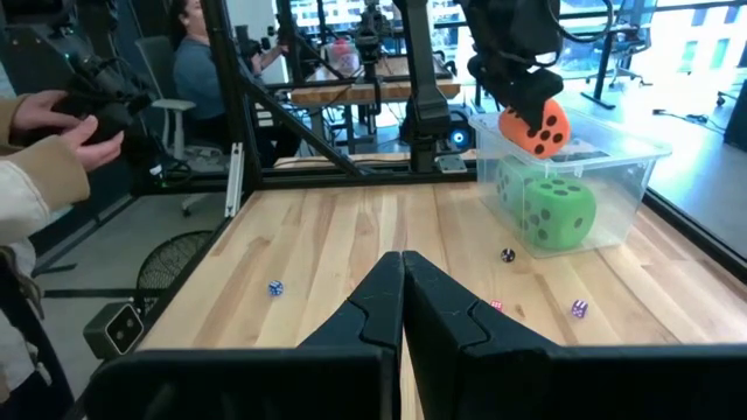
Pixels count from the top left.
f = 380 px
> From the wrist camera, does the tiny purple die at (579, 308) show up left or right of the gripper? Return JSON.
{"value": "right"}
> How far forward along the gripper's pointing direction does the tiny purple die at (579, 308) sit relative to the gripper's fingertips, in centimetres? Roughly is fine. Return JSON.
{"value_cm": 27}
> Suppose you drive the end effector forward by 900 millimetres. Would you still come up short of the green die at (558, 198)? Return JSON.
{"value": false}
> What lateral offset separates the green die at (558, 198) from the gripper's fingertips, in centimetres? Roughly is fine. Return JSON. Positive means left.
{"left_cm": -23}
